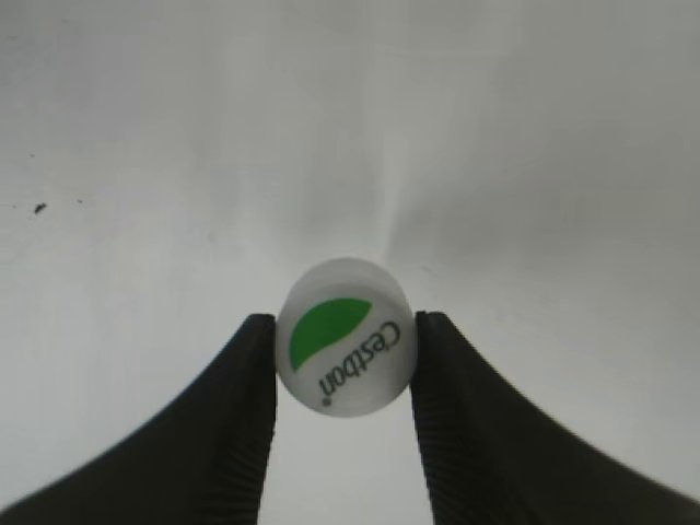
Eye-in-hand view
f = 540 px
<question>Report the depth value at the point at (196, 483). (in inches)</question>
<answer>roughly 2.5 inches</answer>
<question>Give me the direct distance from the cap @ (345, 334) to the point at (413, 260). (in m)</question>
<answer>roughly 0.036 meters</answer>
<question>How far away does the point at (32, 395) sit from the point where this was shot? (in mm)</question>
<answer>roughly 153 millimeters</answer>
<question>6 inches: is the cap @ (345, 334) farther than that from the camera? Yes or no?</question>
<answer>no</answer>
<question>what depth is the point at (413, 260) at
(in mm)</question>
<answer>roughly 132 millimeters</answer>
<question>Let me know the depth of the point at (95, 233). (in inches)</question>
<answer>roughly 5.5 inches</answer>
